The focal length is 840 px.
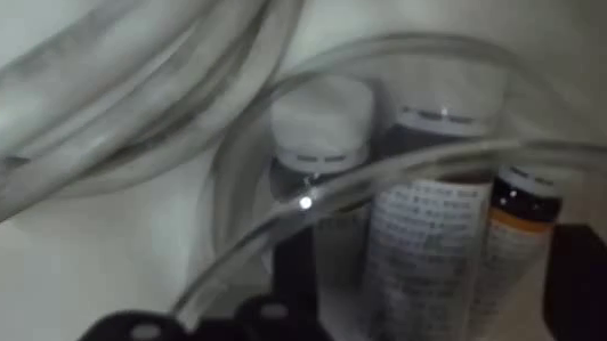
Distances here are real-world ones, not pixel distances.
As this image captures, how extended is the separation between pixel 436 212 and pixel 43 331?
0.367 ft

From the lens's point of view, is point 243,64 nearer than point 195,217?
Yes

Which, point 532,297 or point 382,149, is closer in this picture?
point 382,149

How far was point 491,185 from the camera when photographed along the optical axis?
171 mm

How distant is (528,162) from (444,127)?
1.8 centimetres

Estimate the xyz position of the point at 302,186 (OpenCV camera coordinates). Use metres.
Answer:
(0.000, 0.003, 0.174)

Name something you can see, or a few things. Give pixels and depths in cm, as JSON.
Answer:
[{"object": "orange-banded bottle", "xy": [515, 232], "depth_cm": 17.4}, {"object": "labelled bottle", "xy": [423, 265], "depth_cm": 17.5}]

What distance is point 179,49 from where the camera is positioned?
0.549ft

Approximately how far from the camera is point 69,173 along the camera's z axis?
0.544 ft

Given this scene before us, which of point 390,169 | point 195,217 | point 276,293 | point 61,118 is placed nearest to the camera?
point 61,118

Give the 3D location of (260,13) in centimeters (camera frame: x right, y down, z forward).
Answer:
(-0.9, -3.2, 16.9)

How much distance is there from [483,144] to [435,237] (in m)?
0.02

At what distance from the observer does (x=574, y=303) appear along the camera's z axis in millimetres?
155

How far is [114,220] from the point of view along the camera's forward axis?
202 millimetres

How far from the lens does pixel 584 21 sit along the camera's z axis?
188mm

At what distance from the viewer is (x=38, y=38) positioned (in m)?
0.18

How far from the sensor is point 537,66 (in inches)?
7.58

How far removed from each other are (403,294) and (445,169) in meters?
0.03
